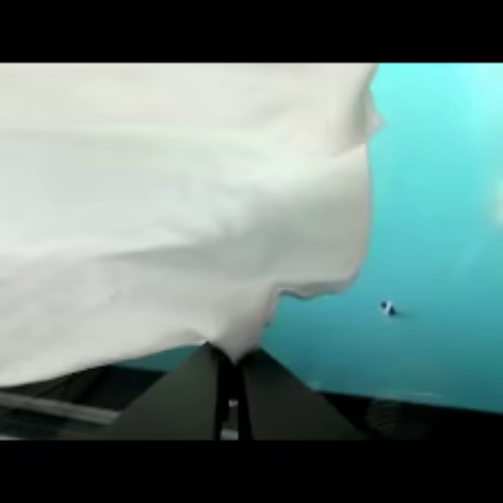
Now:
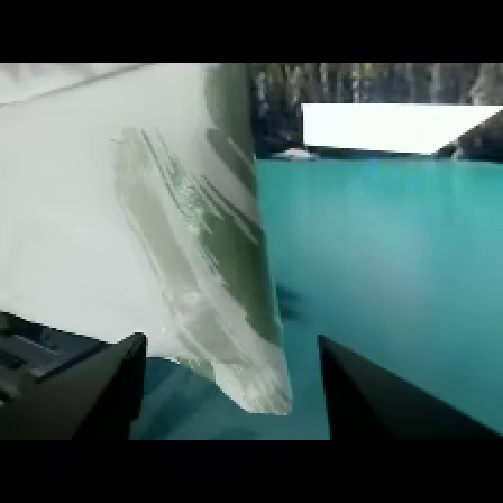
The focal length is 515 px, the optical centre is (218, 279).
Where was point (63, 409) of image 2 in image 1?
on the gripper
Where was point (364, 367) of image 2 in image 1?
on the gripper
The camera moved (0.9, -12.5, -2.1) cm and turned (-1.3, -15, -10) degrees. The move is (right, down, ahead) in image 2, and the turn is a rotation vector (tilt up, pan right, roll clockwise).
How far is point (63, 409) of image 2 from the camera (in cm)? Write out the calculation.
Match in image 1: it moves with the camera, so can't triangulate
Depth ≈ 13.7 cm
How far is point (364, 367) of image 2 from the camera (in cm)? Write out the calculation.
Match in image 1: it moves with the camera, so can't triangulate
Depth ≈ 17.1 cm
